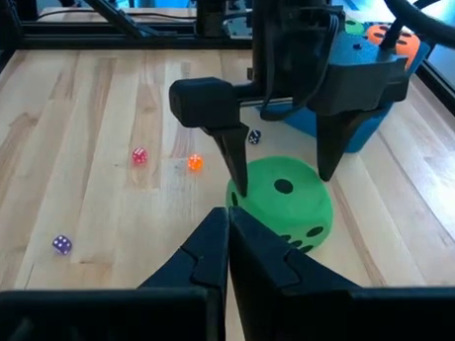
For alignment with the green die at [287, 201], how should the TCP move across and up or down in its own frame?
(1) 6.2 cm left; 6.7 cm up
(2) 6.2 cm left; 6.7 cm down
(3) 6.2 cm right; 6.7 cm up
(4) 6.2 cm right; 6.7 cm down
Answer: 4
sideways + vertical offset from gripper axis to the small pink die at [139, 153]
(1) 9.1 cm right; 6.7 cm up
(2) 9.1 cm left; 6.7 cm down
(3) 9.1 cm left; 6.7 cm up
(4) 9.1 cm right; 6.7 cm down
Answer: 2
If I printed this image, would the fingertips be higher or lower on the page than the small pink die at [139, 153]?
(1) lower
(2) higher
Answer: 1
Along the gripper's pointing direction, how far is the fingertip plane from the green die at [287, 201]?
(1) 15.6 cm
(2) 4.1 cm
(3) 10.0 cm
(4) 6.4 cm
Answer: 1
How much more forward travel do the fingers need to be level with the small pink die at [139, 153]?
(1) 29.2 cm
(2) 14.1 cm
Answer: 1
